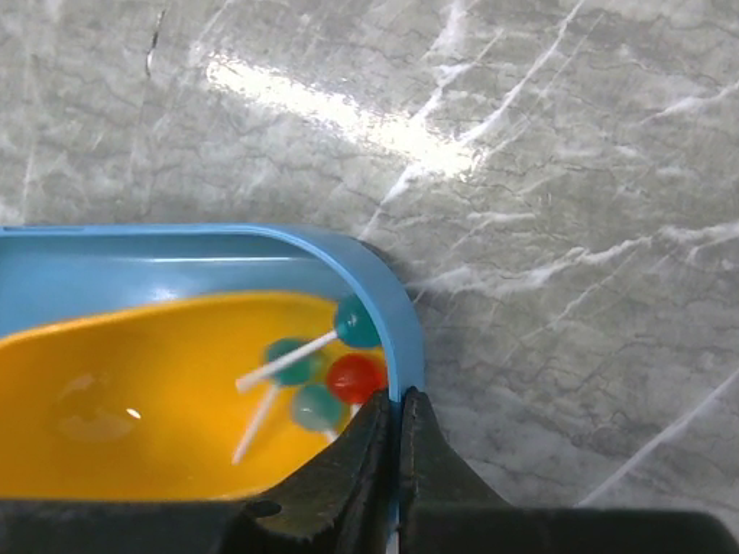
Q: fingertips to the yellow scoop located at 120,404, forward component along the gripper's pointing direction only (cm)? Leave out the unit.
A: 1.5
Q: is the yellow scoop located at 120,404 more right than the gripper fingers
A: nope
